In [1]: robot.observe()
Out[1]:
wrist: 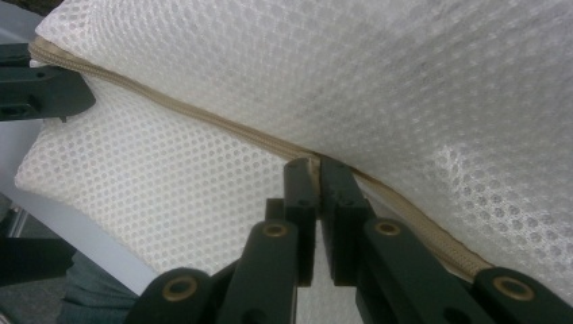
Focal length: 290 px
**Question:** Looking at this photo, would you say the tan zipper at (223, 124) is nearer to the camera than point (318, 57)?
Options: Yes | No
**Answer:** No

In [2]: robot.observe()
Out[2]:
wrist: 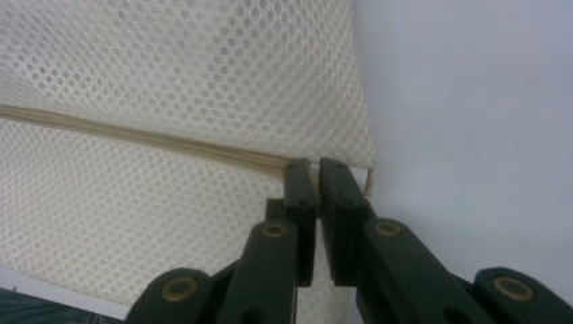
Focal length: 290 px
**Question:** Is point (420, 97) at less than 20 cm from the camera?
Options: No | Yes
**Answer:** Yes

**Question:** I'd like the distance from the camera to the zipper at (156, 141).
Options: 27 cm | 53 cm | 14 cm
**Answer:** 14 cm

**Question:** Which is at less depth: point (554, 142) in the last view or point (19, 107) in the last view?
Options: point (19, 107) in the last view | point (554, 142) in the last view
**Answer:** point (554, 142) in the last view

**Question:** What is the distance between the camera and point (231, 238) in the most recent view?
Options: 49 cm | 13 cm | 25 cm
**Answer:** 13 cm

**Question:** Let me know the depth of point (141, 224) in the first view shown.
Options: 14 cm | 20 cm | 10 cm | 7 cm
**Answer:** 14 cm

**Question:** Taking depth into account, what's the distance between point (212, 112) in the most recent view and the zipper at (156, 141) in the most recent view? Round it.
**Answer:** 4 cm

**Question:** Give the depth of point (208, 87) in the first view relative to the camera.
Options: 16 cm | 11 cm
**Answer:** 11 cm

